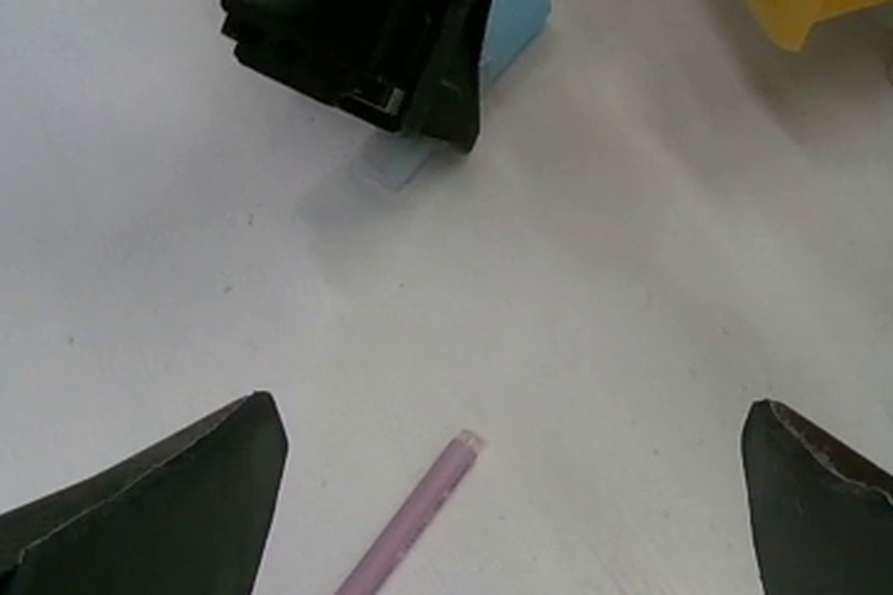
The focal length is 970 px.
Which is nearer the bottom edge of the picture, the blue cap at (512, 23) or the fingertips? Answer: the fingertips
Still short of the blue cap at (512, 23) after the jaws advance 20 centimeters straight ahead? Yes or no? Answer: yes
